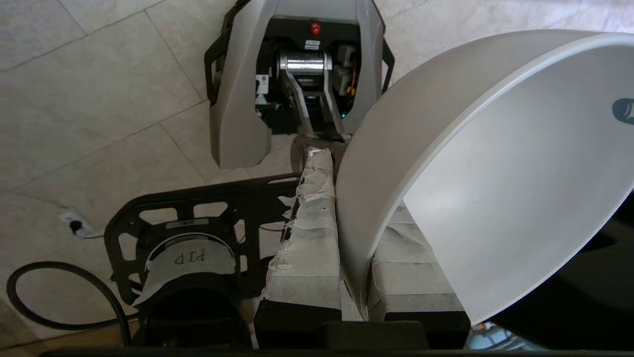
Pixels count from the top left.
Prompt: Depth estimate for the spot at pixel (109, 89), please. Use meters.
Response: 1.04 m

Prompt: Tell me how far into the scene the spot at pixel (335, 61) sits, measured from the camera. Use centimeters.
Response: 105 cm

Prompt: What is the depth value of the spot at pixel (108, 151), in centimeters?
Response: 116 cm

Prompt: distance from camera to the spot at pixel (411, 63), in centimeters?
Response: 131 cm

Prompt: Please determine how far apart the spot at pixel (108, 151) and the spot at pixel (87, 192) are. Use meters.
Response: 0.21 m

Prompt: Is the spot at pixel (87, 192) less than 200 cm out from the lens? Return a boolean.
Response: True

